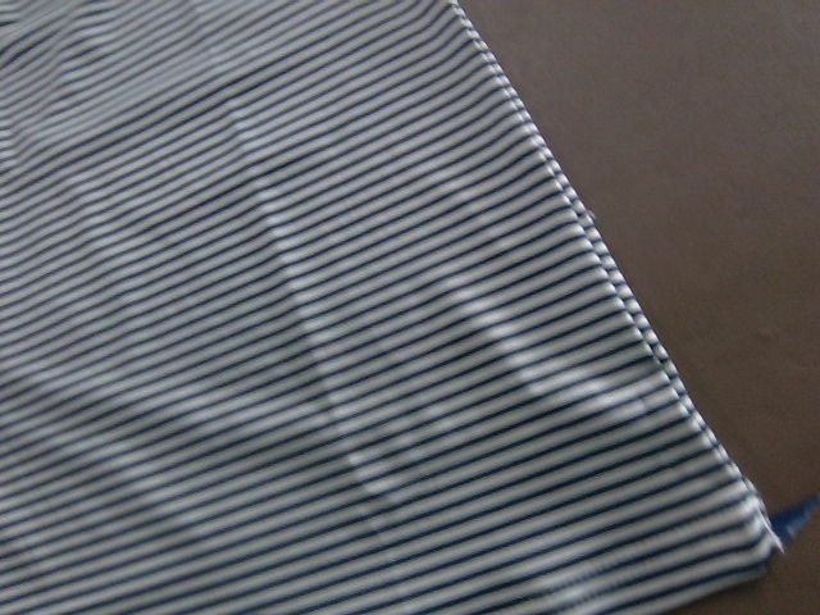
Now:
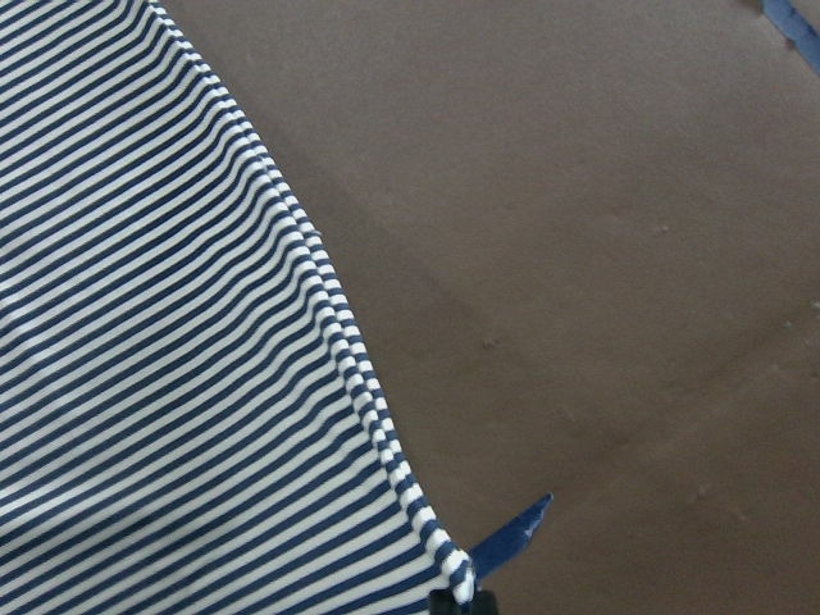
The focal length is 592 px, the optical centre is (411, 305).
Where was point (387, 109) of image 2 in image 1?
[678, 104]
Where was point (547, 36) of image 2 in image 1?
out of view
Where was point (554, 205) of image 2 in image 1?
out of view
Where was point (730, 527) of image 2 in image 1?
out of view
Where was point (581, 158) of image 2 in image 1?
out of view
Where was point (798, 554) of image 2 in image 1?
out of view
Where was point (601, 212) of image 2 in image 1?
out of view
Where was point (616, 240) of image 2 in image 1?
out of view
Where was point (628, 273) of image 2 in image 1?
out of view
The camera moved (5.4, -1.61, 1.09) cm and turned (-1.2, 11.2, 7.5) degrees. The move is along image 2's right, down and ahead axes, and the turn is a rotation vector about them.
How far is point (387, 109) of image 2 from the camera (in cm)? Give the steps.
Same point in image 1: (678, 104)
Lens distortion: small
Without the rotation = (678, 104) rotated by (1.2, -11.2, -7.5) degrees = (523, 79)
Disparity in x = 523 - 387 = 136 px
Pixels from centre = 523 - 411 = 112 px
Depth = (focal length * move right - pixels from centre * move ahead) / disparity = (592 * 5.4 - 112 * 1.09) / 136 = (3196.8 - 122.08) / 136 = 3074.72 / 136 = 22.6 cm
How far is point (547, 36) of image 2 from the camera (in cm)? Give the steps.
Same point in image 1: out of view, so can't triangulate
Depth by eye ≈ 22.7 cm
